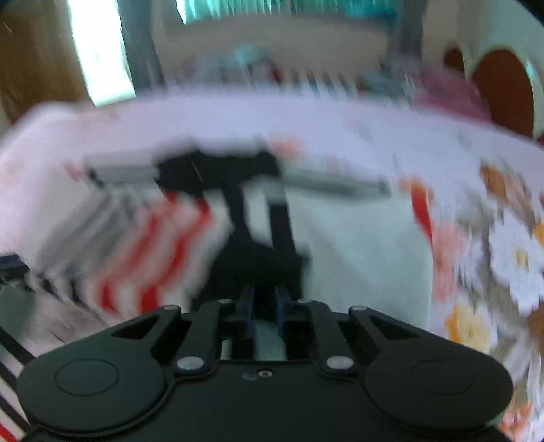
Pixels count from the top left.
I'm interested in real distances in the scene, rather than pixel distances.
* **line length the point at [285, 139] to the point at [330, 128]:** 3.2 inches
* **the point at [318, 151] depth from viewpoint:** 12.5 inches
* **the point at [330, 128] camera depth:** 14.1 inches
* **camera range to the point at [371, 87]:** 41.2 inches
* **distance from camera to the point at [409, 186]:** 10.8 inches
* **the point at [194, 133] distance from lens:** 14.0 inches
